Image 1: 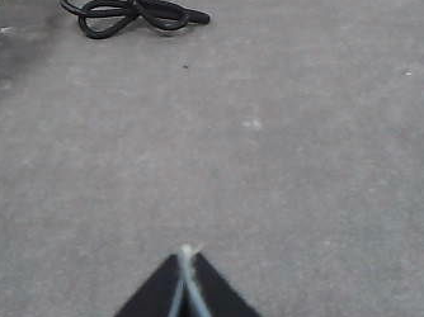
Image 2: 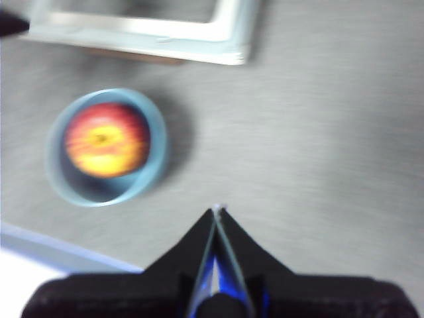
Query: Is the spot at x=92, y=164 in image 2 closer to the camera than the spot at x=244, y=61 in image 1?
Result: Yep.
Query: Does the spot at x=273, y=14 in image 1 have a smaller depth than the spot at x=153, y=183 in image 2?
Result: Nope.
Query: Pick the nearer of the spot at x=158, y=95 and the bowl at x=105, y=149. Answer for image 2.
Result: The bowl at x=105, y=149.
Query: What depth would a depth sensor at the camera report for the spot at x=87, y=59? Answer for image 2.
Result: 0.402 m.
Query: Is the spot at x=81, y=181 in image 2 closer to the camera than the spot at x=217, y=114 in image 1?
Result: Yep.
